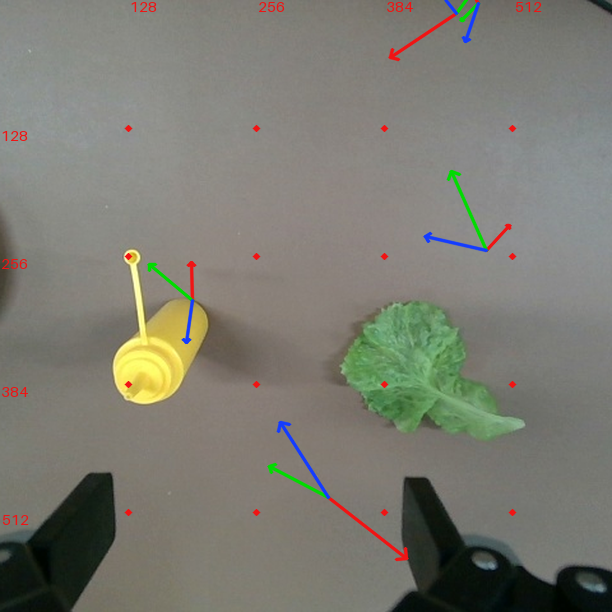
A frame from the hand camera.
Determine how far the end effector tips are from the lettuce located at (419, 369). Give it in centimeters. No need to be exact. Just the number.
32
